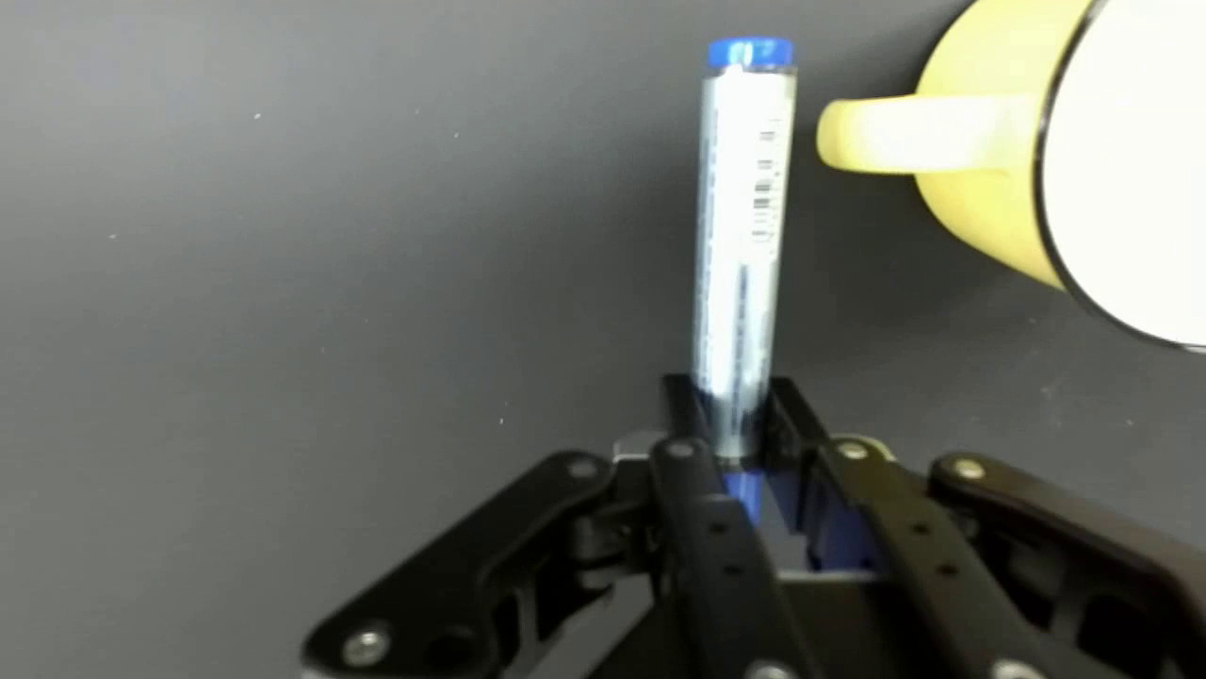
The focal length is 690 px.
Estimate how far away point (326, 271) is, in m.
0.240
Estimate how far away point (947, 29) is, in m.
0.206
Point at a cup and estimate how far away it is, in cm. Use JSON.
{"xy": [985, 57], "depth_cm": 16.2}
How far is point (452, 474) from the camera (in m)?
0.267
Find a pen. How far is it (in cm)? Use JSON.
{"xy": [745, 208], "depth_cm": 14.1}
